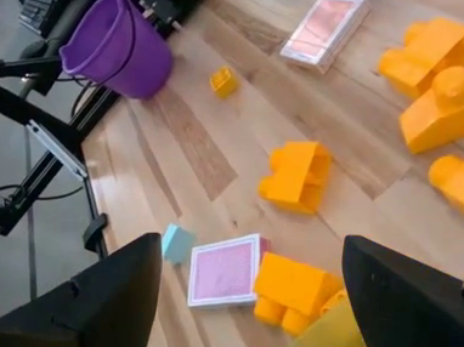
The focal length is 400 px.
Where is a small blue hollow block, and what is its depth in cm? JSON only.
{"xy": [176, 239], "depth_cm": 46.3}
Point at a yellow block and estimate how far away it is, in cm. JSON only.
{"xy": [441, 43], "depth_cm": 33.1}
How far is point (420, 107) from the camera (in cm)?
31.9
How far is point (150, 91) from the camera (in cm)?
68.0
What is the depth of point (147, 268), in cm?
9.0
